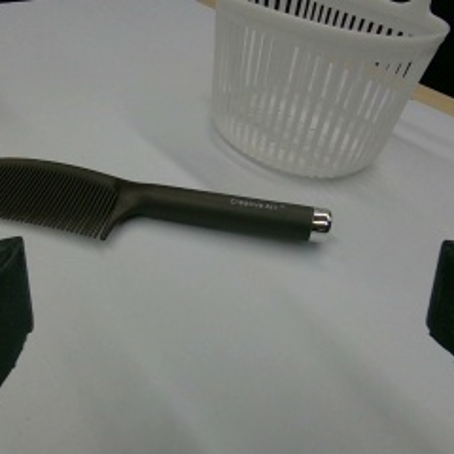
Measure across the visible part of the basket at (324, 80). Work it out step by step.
Real span ≈ 12.3 cm
Edges: (212, 89), (413, 89)
Span in the image = 413 − 212 = 201 px
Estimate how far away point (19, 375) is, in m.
0.161
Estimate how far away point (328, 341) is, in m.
0.183
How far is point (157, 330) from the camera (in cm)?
18.1
